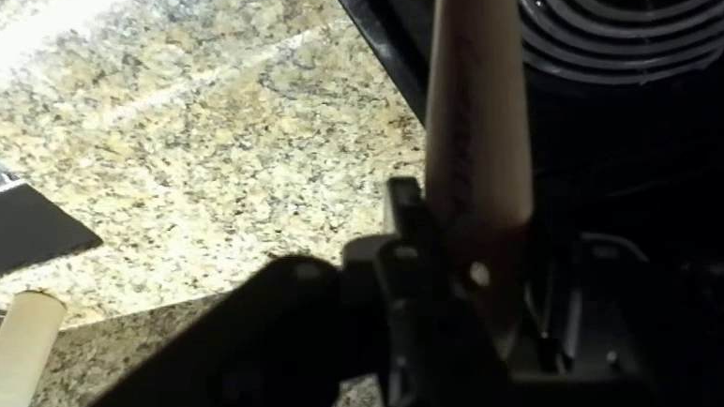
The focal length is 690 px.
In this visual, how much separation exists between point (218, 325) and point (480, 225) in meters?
0.07

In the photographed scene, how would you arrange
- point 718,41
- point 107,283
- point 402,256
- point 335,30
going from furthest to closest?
point 107,283 > point 335,30 > point 718,41 > point 402,256

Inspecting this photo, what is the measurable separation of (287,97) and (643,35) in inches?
10.39

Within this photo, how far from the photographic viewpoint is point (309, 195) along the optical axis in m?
0.63

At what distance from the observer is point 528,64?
41.6 centimetres

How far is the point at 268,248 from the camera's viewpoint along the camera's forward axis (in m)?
0.71

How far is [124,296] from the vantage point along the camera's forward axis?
0.81 meters

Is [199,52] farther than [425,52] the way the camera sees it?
Yes

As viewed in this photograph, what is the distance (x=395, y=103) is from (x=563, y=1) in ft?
0.60

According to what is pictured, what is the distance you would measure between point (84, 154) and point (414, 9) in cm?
35.5

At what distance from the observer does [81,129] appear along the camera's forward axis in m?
0.58

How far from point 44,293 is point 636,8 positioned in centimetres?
72.0

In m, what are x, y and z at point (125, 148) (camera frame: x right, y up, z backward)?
(-0.208, 0.048, -0.597)

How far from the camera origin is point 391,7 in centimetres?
39.7

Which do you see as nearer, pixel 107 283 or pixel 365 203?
pixel 365 203

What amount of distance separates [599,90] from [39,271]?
641mm

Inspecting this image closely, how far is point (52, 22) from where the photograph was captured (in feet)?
1.60

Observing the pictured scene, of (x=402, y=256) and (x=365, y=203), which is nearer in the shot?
(x=402, y=256)

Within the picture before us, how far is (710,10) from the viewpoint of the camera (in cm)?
37.6

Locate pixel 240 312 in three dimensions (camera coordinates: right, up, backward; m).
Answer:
(-0.019, -0.017, -0.109)

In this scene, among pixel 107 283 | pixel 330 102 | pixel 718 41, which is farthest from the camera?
pixel 107 283

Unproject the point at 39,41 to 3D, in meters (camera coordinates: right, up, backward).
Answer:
(-0.242, 0.121, -0.504)

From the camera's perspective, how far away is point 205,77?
0.52 m
